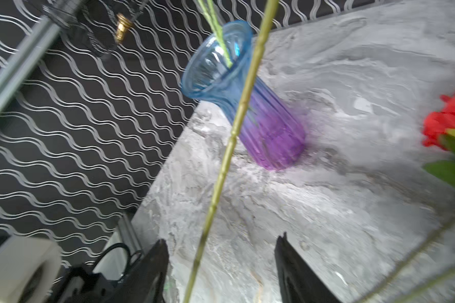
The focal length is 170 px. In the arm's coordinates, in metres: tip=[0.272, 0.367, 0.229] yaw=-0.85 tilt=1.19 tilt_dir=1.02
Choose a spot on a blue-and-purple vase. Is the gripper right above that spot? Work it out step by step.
Blue-and-purple vase: at (215, 53)
Spot straight below the gripper: (312, 266)
Gap right in the image ≈ -0.011 m
Gap up in the image ≈ 0.221 m
Image right, in the arm's axes = (cos(yaw), sin(yaw)) = (cos(-0.85), sin(-0.85)) = (0.660, -0.751)
Image up, in the arm's axes = (-sin(yaw), cos(yaw)) = (0.751, 0.660)
Move = gap right × image right + gap up × image up = -0.011 × (0.660, -0.751) + 0.221 × (0.751, 0.660) = (0.159, 0.154) m
Target = tip + move = (0.272, 0.367) + (0.159, 0.154) = (0.431, 0.521) m
Distance to move = √(0.159² + 0.154²) = 0.221 m
Lined up (within 0.02 m)? 0.221 ≥ 0.02, so no
